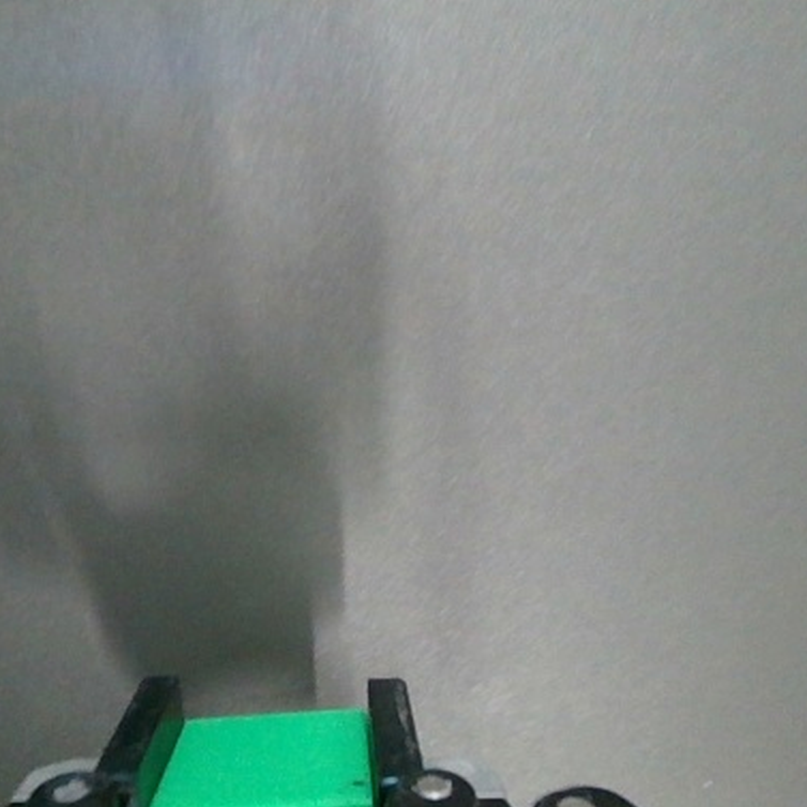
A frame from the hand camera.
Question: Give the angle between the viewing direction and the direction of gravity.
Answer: 16 deg

